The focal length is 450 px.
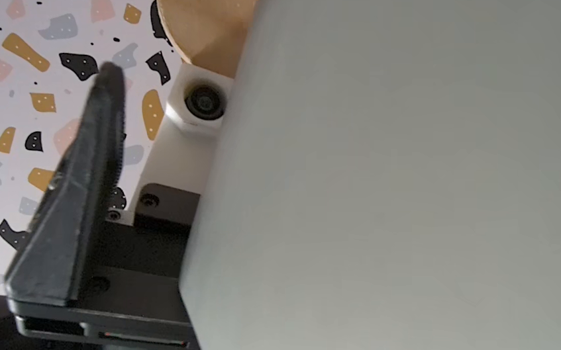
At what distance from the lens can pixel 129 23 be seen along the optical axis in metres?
0.699

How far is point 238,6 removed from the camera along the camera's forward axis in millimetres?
276

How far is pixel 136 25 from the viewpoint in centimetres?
70.1

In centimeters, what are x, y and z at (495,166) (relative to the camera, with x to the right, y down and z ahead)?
(2.3, -0.1, 4.5)

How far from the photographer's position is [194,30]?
0.890 feet

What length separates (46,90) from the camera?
687 millimetres

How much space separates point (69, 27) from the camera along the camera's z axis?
2.249 feet

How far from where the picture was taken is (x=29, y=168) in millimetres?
689

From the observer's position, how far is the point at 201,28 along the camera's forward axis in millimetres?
272

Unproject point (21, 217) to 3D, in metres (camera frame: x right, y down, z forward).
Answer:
(-0.333, 0.061, 0.690)

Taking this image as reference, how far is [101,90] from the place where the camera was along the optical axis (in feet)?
0.485
